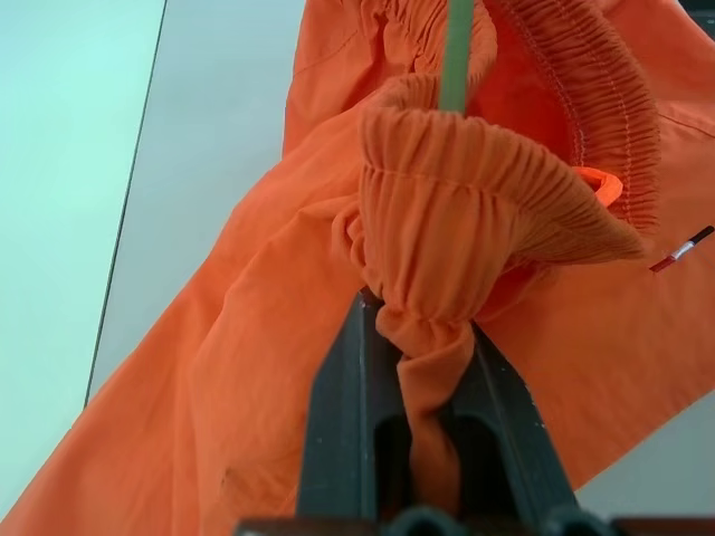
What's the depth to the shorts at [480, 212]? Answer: The shorts at [480, 212] sits about 6.1 centimeters away.
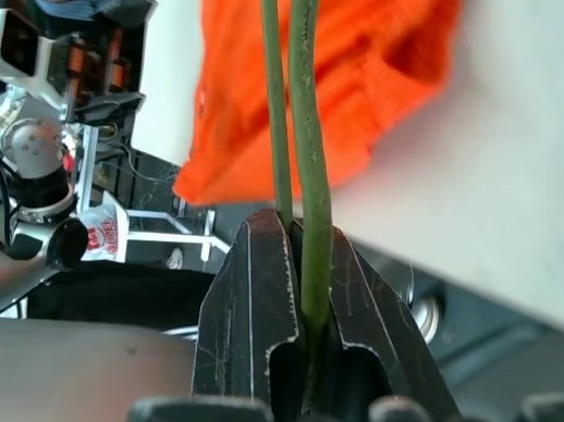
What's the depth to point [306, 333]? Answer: Point [306, 333] sits about 6.4 centimeters away.
